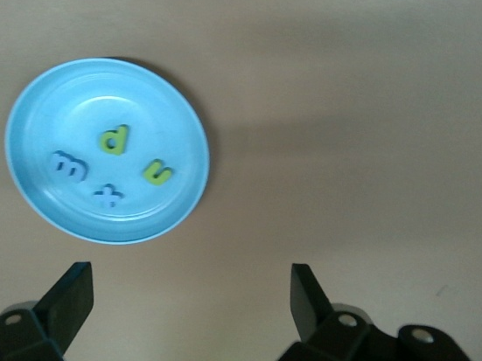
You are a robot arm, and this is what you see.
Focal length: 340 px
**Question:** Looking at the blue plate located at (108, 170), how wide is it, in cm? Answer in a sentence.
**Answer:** The real-world width of the blue plate located at (108, 170) is close to 19.8 centimeters.

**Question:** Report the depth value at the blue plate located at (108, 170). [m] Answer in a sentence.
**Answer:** The blue plate located at (108, 170) has a depth from the camera of 0.363 meters.

